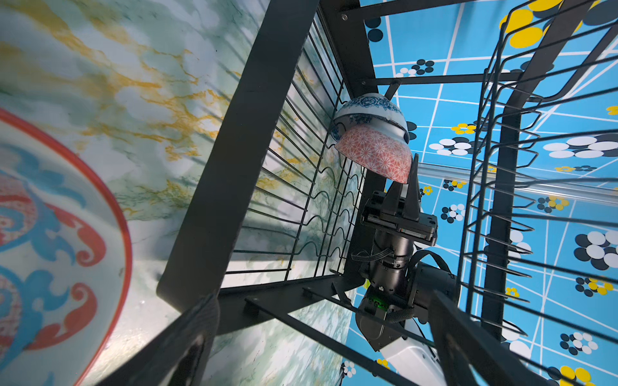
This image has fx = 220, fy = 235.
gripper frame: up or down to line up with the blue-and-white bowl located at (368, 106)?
up
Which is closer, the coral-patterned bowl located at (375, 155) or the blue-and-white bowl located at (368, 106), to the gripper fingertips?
coral-patterned bowl
